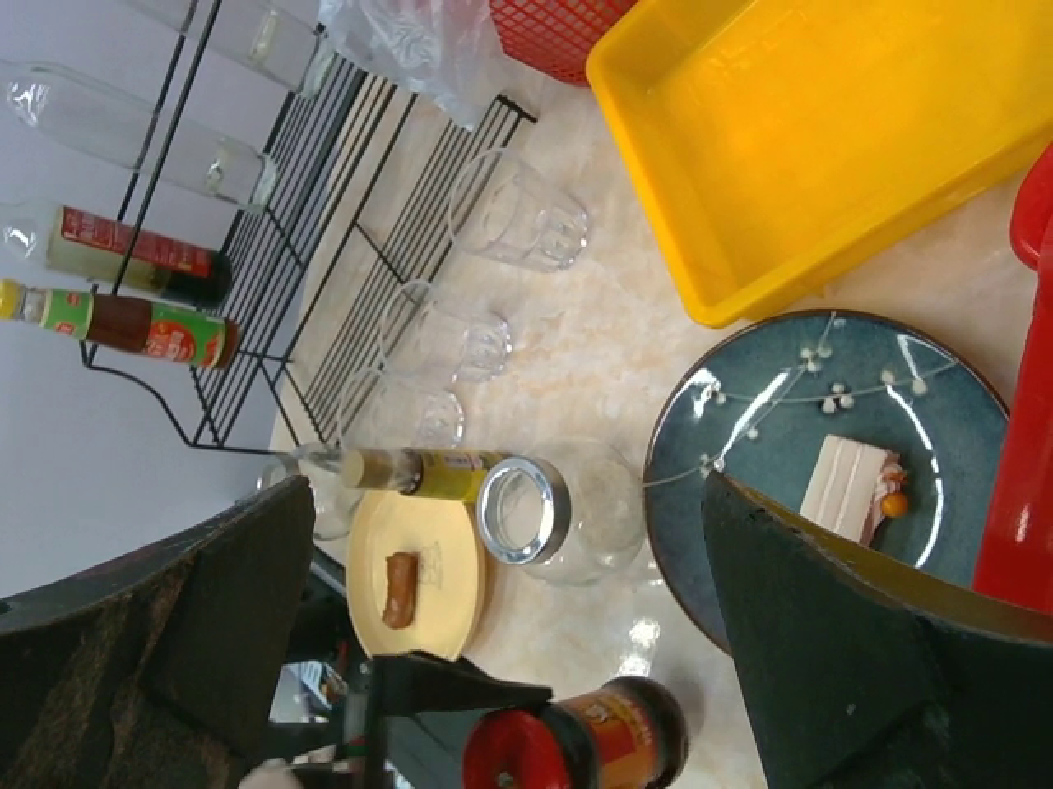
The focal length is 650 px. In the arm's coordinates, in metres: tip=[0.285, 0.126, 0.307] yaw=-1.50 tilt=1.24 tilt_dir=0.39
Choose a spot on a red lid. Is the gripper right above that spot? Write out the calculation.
Red lid: at (514, 752)
Spot straight below the gripper: (869, 530)
Error right in the picture ≈ -0.130 m
Error up in the picture ≈ -0.107 m
Picture right, in the arm's axes = (cos(yaw), sin(yaw)) = (cos(-1.50), sin(-1.50)) = (0.071, -0.997)
Picture up, in the arm's axes = (-sin(yaw), cos(yaw)) = (0.997, 0.071)
Move = error right * picture right + error up * picture up = -0.130 * (0.071, -0.997) + (-0.107) * (0.997, 0.071) = (-0.116, 0.122) m
New position = tip + move = (0.285, 0.126) + (-0.116, 0.122) = (0.169, 0.248) m
Distance to move = sqrt((-0.116)^2 + 0.122^2) = 0.168 m
Lined up (within 0.02 m)? 0.168 >= 0.02, so no
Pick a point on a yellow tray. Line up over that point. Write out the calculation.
Yellow tray: at (795, 132)
Spot straight below the gripper: (869, 530)
Error right in the picture ≈ -0.012 m
Error up in the picture ≈ 0.258 m
Picture right, in the arm's axes = (cos(yaw), sin(yaw)) = (cos(-1.50), sin(-1.50)) = (0.071, -0.997)
Picture up, in the arm's axes = (-sin(yaw), cos(yaw)) = (0.997, 0.071)
Move = error right * picture right + error up * picture up = -0.012 * (0.071, -0.997) + 0.258 * (0.997, 0.071) = (0.256, 0.030) m
New position = tip + move = (0.285, 0.126) + (0.256, 0.030) = (0.541, 0.156) m
Distance to move = sqrt(0.256^2 + 0.030^2) = 0.258 m
Lined up before the move (within 0.02 m)? 0.258 >= 0.02, so no
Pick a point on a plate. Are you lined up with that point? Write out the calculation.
Plate: at (751, 415)
Spot straight below the gripper: (869, 530)
Error right in the picture ≈ -0.058 m
Error up in the picture ≈ 0.073 m
Picture right, in the arm's axes = (cos(yaw), sin(yaw)) = (cos(-1.50), sin(-1.50)) = (0.071, -0.997)
Picture up, in the arm's axes = (-sin(yaw), cos(yaw)) = (0.997, 0.071)
Move = error right * picture right + error up * picture up = -0.058 * (0.071, -0.997) + 0.073 * (0.997, 0.071) = (0.069, 0.063) m
New position = tip + move = (0.285, 0.126) + (0.069, 0.063) = (0.354, 0.189) m
Distance to move = sqrt(0.069^2 + 0.063^2) = 0.093 m
Lined up (within 0.02 m)? 0.093 >= 0.02, so no
